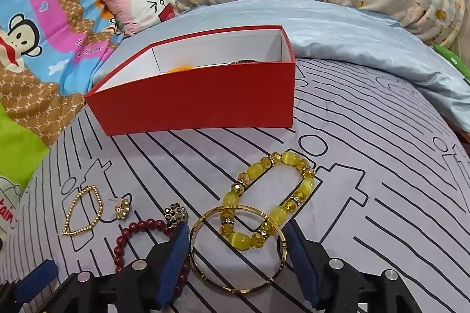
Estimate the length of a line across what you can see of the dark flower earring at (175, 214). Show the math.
True span ≈ 1.7 cm
Endpoints: (164, 221), (186, 209)
Span in pixels = √((186 - 164)² + (221 - 209)²) = 25 px
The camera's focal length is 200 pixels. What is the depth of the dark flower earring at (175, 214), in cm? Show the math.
Distance = focal length × true span / span in pixels = 200 × 1.7 / 25 = 13.6 cm
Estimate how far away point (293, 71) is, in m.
0.134
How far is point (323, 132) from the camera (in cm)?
17.1
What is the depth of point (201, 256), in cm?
12.0
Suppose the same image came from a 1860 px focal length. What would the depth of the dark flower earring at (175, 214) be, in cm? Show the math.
Distance = focal length × true span / span in pixels = 1860 × 1.7 / 25 = 126.5 cm
